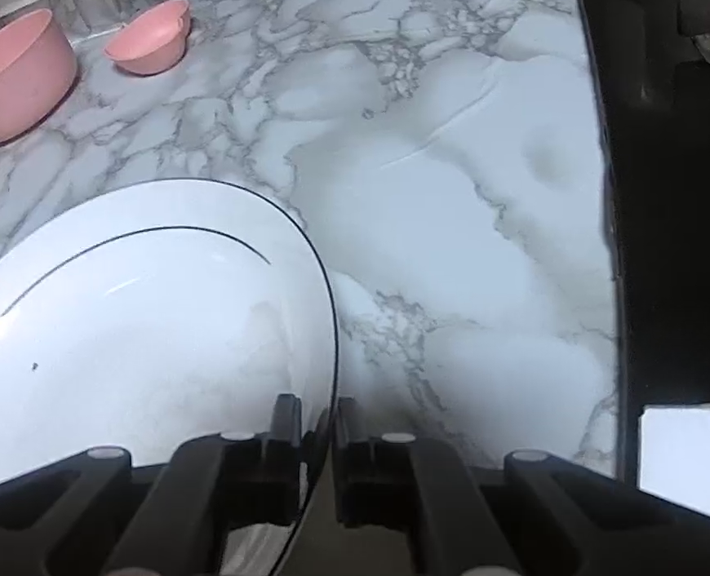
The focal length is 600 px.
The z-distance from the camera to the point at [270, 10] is 386 millimeters.
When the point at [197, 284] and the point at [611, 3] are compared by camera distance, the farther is the point at [611, 3].
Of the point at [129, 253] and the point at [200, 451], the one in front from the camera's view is the point at [200, 451].
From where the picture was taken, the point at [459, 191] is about 239 millimeters away.
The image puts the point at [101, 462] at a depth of 86 millimeters.
